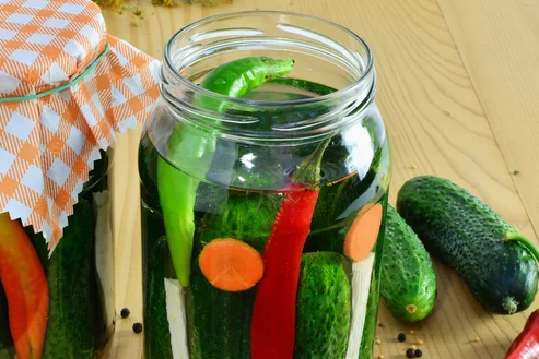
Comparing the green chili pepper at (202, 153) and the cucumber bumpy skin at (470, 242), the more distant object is the cucumber bumpy skin.
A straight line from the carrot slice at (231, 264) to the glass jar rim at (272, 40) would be 107mm long.
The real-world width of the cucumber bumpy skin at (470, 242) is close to 34mm.
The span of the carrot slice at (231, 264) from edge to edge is 25mm.
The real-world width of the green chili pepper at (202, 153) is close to 17mm.
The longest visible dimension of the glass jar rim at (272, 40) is 86mm.
